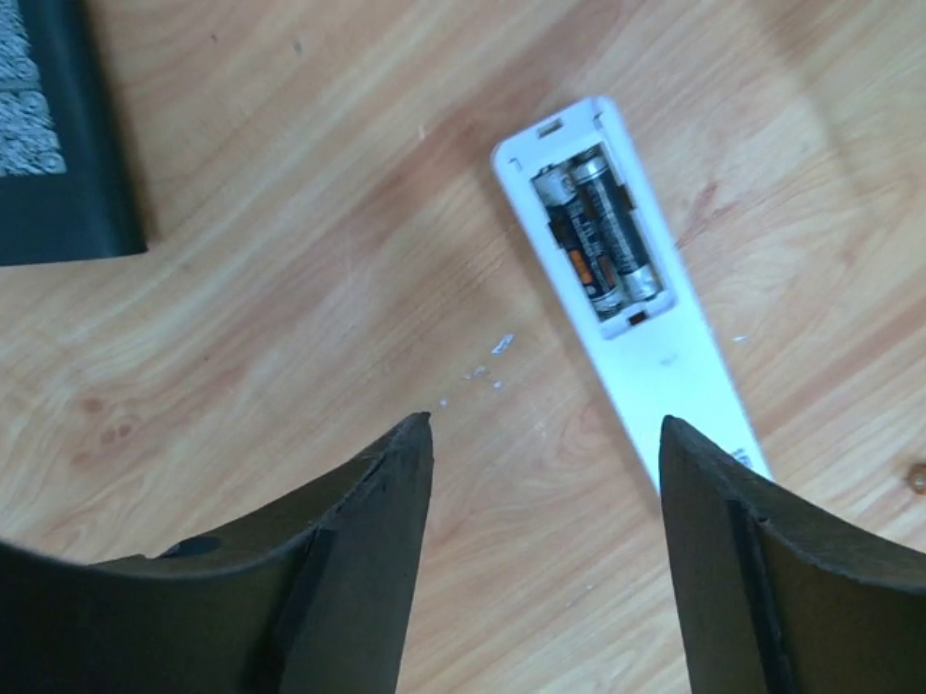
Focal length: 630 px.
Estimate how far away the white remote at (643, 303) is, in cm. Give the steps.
Actual size ≈ 3.5 cm
Opposite edges: (577, 336), (689, 281)
Size in pixels = √((689 - 577)² + (336 - 281)²) = 125 px
Depth = focal length × actual size / size in pixels = 630 × 3.5 / 125 = 17.6 cm
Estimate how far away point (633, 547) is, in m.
0.229
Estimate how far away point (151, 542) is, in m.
0.204
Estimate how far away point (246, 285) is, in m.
0.183
